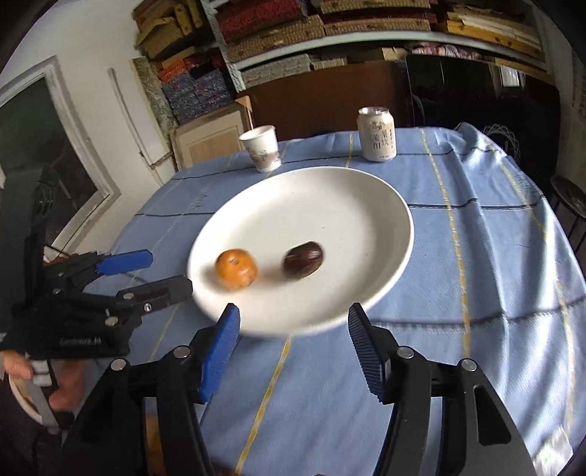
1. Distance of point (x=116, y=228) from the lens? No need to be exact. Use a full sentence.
The estimated depth of point (x=116, y=228) from the camera is 44 inches.
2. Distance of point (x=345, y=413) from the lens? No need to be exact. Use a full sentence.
The estimated depth of point (x=345, y=413) from the camera is 5 inches.
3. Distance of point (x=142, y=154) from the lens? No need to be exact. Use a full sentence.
The estimated depth of point (x=142, y=154) from the camera is 48 inches.
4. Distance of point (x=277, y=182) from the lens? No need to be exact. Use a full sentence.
The estimated depth of point (x=277, y=182) from the camera is 14 inches.
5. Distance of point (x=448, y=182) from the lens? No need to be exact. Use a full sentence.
The estimated depth of point (x=448, y=182) from the camera is 11 inches.
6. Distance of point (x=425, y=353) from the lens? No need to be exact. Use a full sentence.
The estimated depth of point (x=425, y=353) from the camera is 6 inches.
